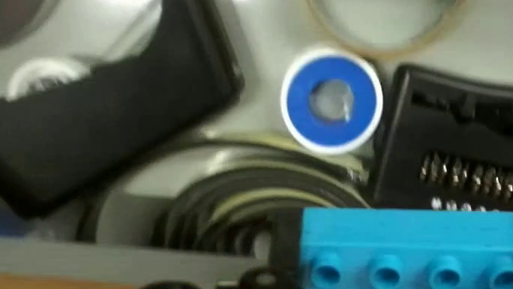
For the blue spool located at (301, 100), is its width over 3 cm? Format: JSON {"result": true}
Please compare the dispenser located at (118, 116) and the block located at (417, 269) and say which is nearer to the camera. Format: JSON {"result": "block"}
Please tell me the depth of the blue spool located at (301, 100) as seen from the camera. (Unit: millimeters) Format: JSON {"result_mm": 336}
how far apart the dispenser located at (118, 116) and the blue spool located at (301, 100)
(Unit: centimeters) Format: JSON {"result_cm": 11}
